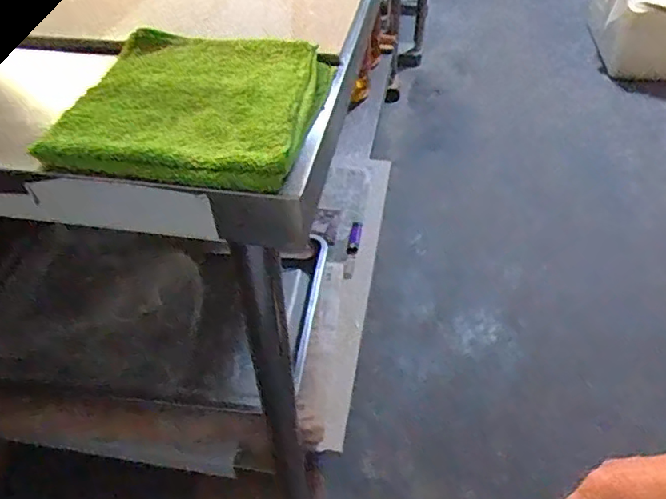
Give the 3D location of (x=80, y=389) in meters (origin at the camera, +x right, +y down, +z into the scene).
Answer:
(-0.398, 0.220, 0.871)

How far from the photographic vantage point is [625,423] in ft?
3.742

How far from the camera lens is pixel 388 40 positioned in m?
1.796

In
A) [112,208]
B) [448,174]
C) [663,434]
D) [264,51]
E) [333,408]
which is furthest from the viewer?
[448,174]

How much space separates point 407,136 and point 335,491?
113.0 centimetres

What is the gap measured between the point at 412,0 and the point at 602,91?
79.2cm

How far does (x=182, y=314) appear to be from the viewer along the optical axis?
0.955 m

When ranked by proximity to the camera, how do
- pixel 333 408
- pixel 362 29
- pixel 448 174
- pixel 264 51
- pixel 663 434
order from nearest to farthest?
pixel 264 51 < pixel 362 29 < pixel 333 408 < pixel 663 434 < pixel 448 174

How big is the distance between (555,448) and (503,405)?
13.1cm

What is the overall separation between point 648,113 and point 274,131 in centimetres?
192.6

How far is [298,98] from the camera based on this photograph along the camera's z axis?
47.3cm

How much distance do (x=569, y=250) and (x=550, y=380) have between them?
1.347 ft

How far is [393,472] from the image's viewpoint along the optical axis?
1.069 m

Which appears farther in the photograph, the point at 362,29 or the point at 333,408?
the point at 333,408

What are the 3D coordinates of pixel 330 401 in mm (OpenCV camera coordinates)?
(-3, 243, 886)

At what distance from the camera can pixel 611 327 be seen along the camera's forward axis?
1.313 meters

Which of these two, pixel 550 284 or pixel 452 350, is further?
pixel 550 284

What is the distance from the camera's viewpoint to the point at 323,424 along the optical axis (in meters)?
0.849

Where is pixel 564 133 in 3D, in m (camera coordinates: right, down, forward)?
(0.787, -0.393, 1.876)

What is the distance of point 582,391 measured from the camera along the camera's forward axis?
3.957ft

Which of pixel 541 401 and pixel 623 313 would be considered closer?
pixel 541 401

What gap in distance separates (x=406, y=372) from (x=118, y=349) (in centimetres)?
60.3

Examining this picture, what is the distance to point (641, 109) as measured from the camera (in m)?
1.949
